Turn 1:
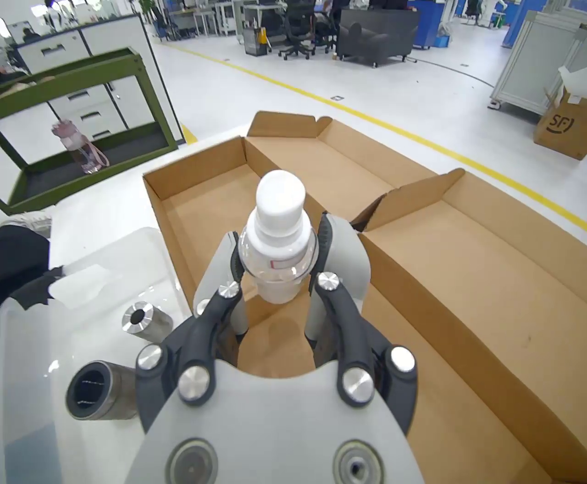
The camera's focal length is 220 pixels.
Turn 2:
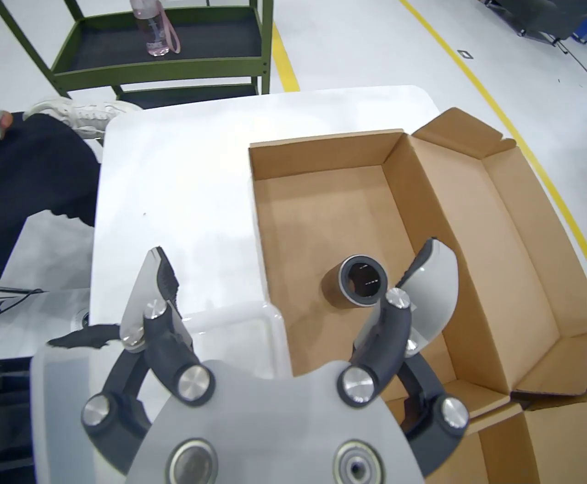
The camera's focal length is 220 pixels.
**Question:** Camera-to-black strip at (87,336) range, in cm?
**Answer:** 15.6

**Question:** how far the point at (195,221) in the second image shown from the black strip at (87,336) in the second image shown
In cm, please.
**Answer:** 17.3

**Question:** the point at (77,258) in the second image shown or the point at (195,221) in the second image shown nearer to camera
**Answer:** point at (195,221) in the second image shown

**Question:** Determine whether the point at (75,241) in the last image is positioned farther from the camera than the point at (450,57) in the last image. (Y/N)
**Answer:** N.

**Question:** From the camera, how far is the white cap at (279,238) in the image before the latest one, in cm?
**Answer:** 8.7

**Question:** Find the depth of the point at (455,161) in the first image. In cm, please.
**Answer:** 137.2

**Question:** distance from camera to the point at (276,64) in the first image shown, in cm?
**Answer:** 308.7

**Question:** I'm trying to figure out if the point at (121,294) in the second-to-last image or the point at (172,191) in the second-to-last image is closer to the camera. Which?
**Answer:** point at (121,294) in the second-to-last image

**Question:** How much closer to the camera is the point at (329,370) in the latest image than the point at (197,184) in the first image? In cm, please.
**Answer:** 40.6

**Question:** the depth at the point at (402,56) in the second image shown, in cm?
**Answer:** 142.2

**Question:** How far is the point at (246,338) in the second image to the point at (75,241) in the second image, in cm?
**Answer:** 102.7

